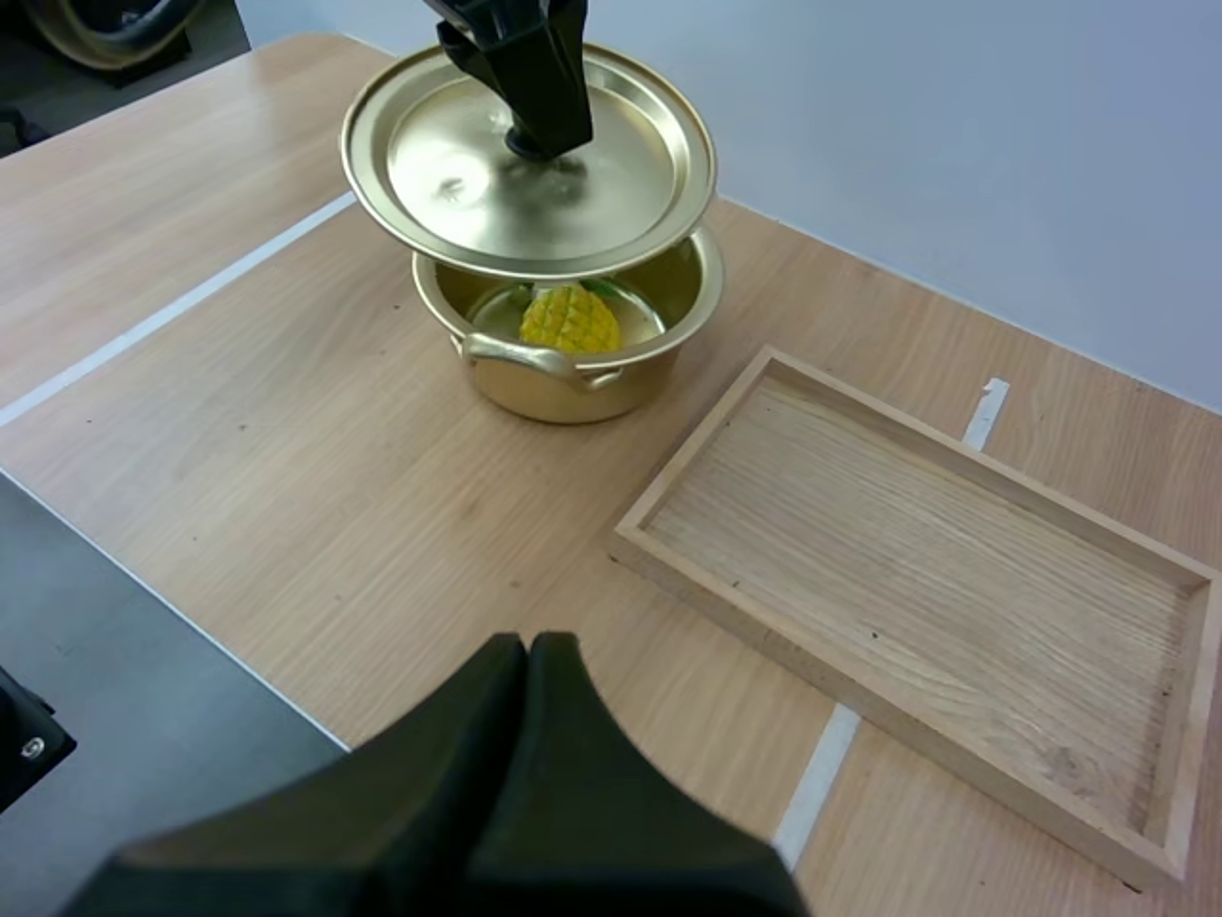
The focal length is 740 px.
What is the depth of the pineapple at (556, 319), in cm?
39.8
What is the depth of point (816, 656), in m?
0.324
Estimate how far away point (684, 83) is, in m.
0.516
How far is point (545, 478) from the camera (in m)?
0.396
